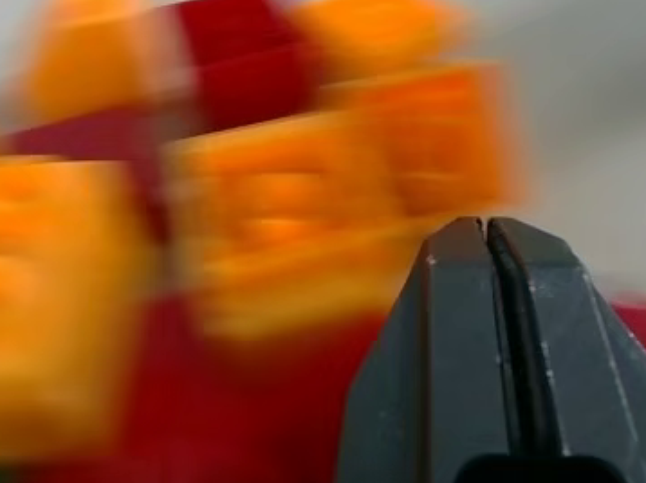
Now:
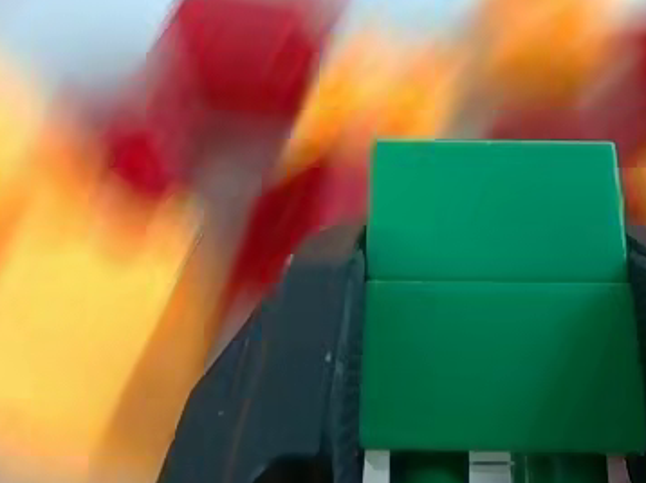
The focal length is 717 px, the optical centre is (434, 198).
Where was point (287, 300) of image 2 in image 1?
on the gripper
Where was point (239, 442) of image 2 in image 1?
on the gripper
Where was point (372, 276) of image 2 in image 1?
moved
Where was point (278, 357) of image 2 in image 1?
on the gripper
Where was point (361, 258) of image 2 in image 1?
on the gripper
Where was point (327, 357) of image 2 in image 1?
on the gripper
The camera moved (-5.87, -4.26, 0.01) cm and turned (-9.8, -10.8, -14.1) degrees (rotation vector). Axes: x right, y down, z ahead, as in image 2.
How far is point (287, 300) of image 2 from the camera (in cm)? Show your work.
In image 1: it moves with the camera, so can't triangulate
Estimated depth ≈ 7.2 cm
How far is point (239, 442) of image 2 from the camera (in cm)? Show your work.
In image 1: it moves with the camera, so can't triangulate
Estimated depth ≈ 5.9 cm
